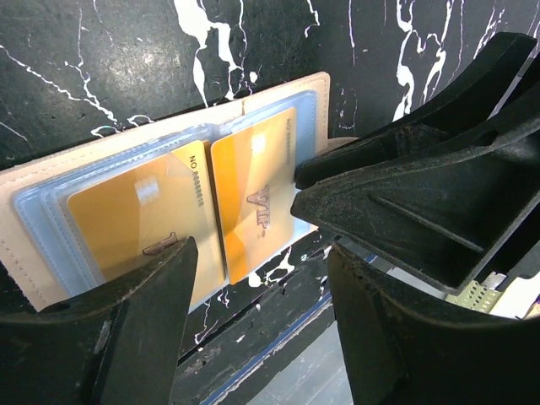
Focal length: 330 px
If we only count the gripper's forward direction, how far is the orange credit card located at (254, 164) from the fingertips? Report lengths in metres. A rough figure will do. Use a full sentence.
The forward distance from the fingertips along the gripper's axis to the orange credit card located at (254, 164) is 0.03 metres.

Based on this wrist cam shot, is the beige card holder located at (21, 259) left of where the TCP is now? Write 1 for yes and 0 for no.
1

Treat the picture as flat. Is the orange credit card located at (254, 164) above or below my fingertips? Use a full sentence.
The orange credit card located at (254, 164) appears above the fingertips in the picture.

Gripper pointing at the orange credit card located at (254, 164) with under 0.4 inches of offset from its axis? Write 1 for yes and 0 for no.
0

